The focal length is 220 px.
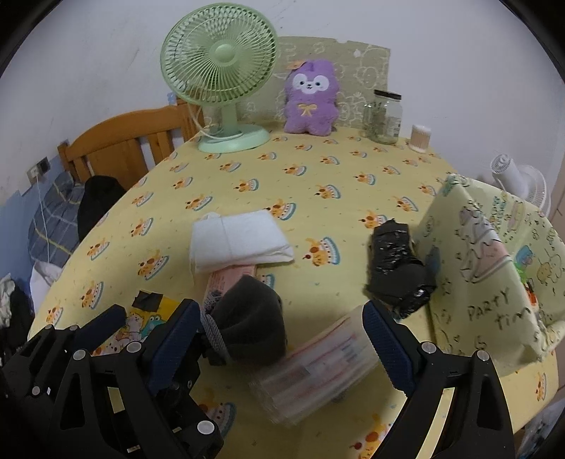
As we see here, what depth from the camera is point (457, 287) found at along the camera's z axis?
117 millimetres

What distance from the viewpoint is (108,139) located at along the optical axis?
61.2cm

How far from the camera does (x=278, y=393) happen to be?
105mm

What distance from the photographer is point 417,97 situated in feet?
1.444

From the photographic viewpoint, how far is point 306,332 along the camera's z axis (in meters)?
0.156

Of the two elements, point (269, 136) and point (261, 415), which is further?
point (269, 136)

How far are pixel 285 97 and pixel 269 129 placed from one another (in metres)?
0.120

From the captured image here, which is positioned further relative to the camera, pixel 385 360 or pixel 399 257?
pixel 399 257

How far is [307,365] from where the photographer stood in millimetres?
117

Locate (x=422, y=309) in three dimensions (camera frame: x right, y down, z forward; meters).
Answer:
(0.128, 0.061, 0.161)

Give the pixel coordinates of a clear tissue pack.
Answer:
(317, 367)

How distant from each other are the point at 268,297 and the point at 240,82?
1.229 feet

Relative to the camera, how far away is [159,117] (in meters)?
0.562

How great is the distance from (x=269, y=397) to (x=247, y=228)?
0.144 m

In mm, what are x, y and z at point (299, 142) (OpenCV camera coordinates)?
(43, -225, 454)

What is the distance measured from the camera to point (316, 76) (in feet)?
1.383

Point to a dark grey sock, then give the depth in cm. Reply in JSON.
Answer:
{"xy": [253, 319], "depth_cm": 12.1}

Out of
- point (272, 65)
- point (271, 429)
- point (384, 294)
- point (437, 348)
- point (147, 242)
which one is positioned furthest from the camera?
point (272, 65)
